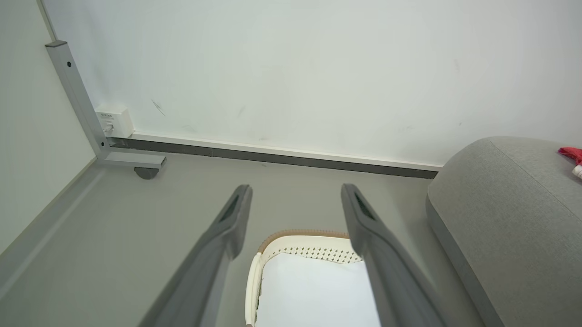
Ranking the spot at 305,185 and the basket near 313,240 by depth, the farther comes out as the spot at 305,185.
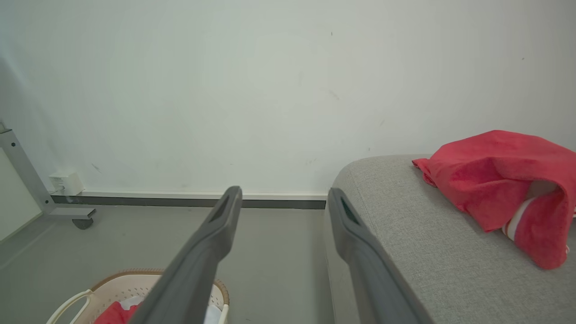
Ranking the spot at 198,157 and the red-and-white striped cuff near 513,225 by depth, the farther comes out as the spot at 198,157.
